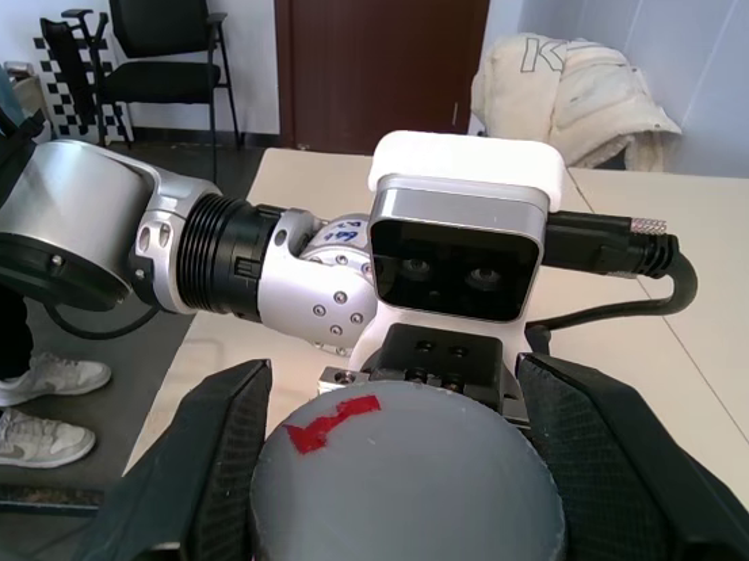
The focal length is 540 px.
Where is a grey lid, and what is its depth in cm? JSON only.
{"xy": [411, 534], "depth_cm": 7.2}
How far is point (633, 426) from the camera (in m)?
0.07
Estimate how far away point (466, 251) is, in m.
0.13
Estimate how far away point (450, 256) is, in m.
0.13
